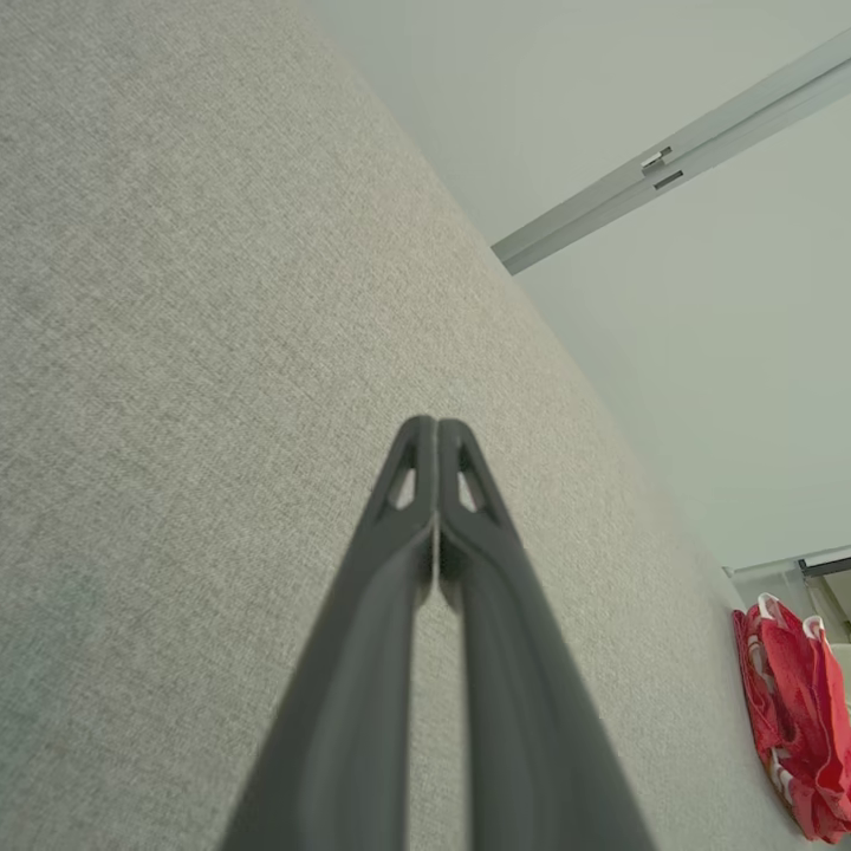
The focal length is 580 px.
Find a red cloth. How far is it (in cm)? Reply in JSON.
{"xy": [791, 671], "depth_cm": 50.5}
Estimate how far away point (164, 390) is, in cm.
17.6
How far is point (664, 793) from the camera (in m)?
0.33
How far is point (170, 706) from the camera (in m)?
0.15
